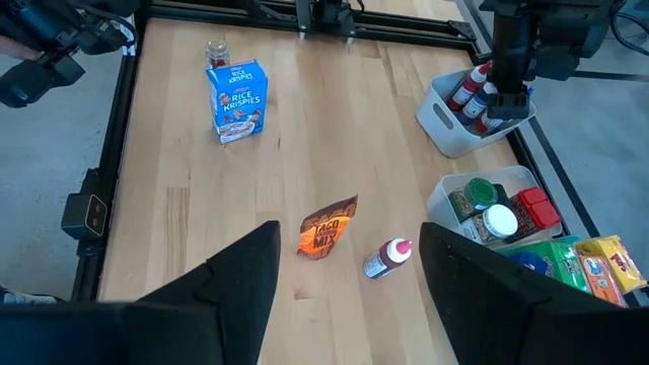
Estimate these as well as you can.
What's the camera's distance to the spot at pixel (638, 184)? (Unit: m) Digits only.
2.032
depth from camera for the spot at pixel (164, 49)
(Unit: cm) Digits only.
60.1
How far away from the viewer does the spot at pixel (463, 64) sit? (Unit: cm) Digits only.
77.6
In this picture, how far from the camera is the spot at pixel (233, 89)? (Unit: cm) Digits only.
44.6
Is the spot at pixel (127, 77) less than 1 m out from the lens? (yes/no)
Yes.
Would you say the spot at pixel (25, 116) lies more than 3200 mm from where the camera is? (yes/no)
No.
